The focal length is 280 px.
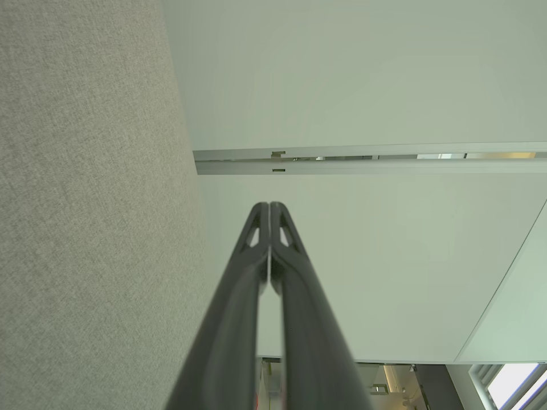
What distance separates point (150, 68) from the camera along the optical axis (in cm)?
28.8

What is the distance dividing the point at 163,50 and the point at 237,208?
541 mm

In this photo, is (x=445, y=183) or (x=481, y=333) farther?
(x=481, y=333)

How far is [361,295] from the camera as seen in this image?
3.367 feet

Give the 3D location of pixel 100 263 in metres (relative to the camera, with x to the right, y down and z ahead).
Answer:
(-0.135, 0.046, 0.211)

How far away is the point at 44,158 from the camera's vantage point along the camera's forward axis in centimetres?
16.1

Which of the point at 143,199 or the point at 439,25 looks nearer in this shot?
the point at 143,199

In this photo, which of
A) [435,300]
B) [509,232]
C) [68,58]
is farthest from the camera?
[435,300]

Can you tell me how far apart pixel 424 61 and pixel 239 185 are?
53.4 cm

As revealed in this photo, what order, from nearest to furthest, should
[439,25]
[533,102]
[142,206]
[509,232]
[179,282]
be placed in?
[142,206] → [179,282] → [439,25] → [533,102] → [509,232]

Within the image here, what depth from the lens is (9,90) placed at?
13.8cm

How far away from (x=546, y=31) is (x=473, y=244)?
0.59 m

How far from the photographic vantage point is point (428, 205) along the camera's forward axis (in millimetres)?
808

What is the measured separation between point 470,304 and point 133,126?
4.122 feet

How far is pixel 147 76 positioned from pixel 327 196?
602 millimetres

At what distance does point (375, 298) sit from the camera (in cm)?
103.1

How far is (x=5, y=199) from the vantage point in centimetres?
13.8

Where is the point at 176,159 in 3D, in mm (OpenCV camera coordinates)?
(-125, -60, 354)

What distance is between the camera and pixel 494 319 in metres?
1.09

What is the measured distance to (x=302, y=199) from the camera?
31.66 inches

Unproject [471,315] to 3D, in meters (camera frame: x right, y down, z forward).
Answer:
(0.760, 0.423, 1.080)

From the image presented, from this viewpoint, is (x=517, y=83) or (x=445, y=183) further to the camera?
(x=445, y=183)

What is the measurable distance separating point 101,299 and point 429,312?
3.849 ft
